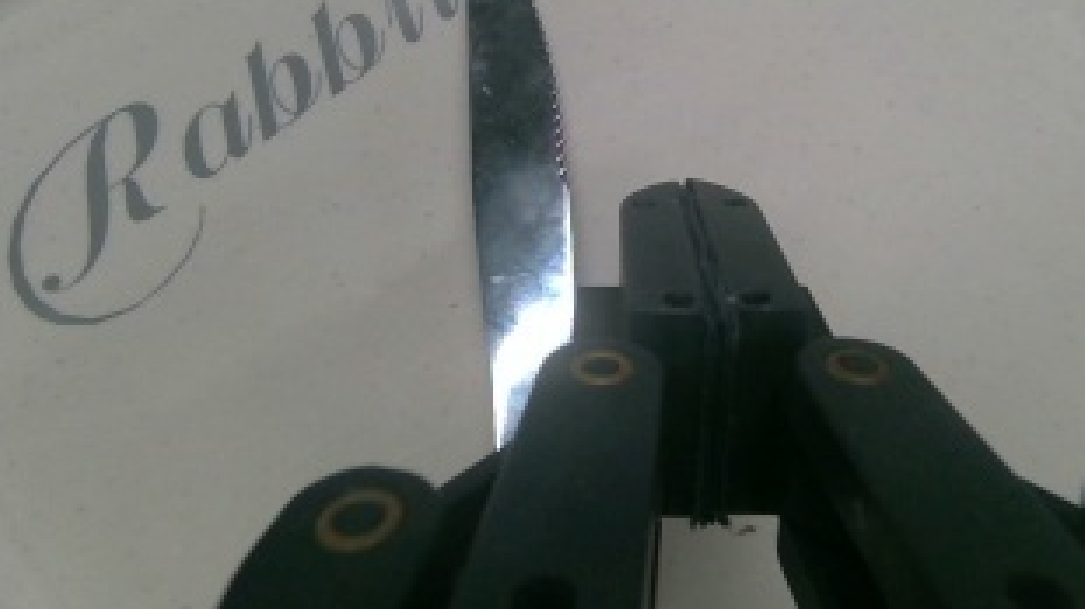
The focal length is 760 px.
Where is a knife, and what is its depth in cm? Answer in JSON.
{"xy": [523, 194], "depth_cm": 12.4}
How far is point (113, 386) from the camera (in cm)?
11.1
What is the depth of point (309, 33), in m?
0.135
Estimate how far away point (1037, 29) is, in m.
0.146
